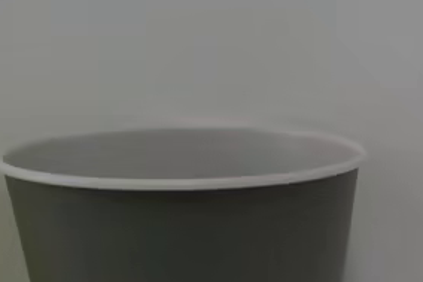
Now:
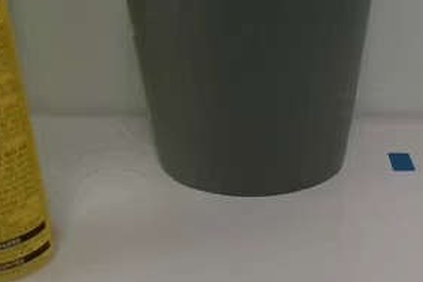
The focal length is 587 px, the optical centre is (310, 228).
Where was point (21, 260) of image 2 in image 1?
out of view
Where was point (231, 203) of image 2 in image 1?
out of view
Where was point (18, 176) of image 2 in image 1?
out of view
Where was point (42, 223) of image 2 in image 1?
out of view
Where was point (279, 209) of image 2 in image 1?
out of view
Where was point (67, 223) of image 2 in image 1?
out of view
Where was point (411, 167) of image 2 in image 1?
out of view
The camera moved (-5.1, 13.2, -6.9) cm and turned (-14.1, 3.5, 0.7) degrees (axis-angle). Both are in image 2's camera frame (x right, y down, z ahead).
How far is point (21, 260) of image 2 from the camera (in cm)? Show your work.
Match in image 1: out of view, so can't triangulate
Estimated depth ≈ 33.1 cm
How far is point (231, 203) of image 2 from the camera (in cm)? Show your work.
Match in image 1: out of view, so can't triangulate
Estimated depth ≈ 42.9 cm
